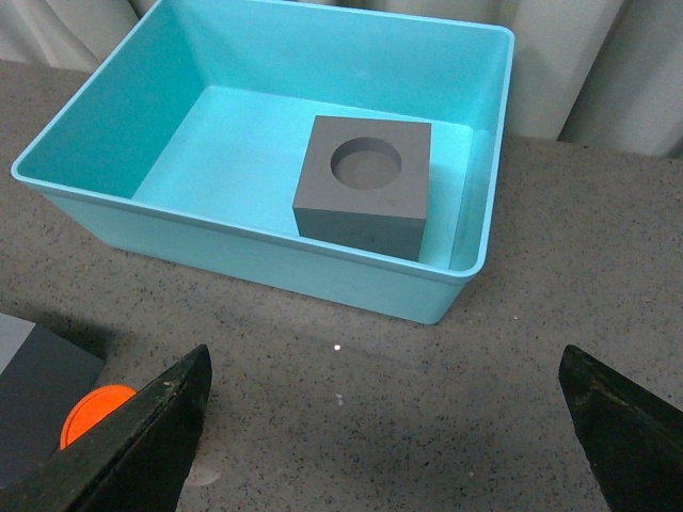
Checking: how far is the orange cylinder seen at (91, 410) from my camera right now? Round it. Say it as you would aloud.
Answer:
Nine inches.
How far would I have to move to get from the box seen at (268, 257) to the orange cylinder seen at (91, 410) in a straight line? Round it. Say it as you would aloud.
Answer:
Five inches.
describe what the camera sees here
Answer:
A light blue bin holding a grey block with a round recess sits on a speckled grey surface, with another grey block and an orange round object at the lower left, dark gripper fingers at the bottom edges and pale curtains behind.
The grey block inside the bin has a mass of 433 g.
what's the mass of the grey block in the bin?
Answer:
The grey block in the bin has a mass of 433 g.
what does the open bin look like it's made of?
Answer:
It looks like it's made of smooth plastic.
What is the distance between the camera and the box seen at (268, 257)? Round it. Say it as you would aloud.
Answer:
Eleven inches.
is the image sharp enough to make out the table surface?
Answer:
Yes, the speckles on the table surface are clearly visible.
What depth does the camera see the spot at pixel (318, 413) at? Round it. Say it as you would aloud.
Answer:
Twelve inches.
